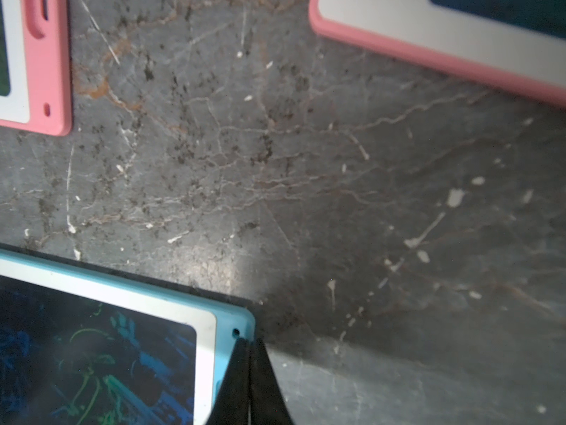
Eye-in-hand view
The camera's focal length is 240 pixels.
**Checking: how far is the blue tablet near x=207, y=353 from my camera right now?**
about 4.0 inches

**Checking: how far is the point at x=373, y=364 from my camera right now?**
about 3.9 inches

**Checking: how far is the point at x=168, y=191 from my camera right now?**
about 3.6 inches

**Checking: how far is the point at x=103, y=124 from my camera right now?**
about 3.5 inches

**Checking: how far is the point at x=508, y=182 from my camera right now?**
about 3.2 inches

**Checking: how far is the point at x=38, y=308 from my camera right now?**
about 4.2 inches

